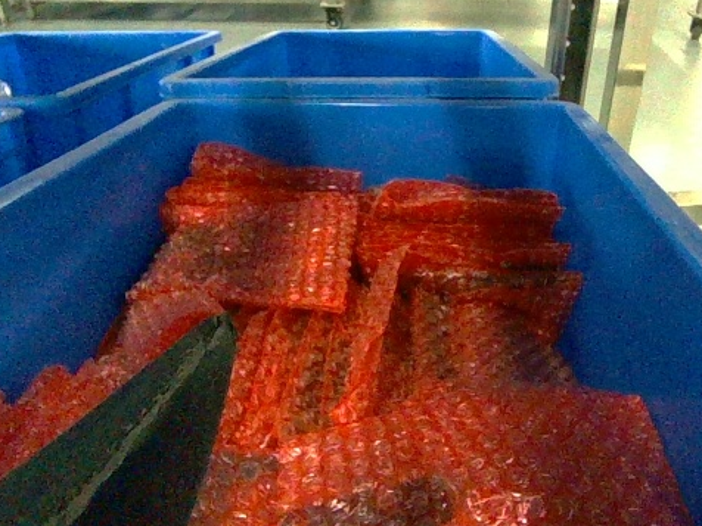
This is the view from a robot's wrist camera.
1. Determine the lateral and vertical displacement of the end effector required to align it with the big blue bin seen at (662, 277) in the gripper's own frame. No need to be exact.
101mm to the right, 95mm down.
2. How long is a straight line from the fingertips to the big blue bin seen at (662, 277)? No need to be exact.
197mm.
